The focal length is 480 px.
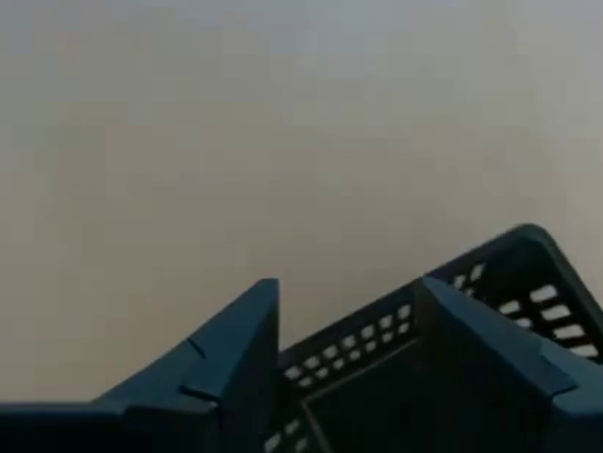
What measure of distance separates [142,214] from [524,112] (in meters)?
0.18

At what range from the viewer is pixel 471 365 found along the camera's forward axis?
0.259ft

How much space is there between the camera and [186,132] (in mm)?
237

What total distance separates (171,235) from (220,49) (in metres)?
0.10

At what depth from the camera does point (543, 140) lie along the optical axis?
21.5cm

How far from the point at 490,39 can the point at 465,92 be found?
3.2 cm

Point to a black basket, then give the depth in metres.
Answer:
[373,415], 0.193 metres

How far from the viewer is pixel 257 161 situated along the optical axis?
22.8 cm

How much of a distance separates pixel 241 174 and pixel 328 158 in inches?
1.64

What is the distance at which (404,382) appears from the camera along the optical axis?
0.637ft

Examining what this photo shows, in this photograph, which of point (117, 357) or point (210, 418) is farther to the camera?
point (117, 357)

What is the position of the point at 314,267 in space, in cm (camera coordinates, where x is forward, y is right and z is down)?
(21.2, 0.6, 1.8)

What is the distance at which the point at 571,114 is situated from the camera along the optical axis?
21.6cm

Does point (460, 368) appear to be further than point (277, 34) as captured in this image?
No

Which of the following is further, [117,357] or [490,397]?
[117,357]

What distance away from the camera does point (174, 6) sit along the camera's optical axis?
0.26m

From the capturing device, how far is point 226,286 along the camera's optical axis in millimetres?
214

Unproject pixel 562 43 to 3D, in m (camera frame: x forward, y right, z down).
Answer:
(0.226, 0.126, -0.088)
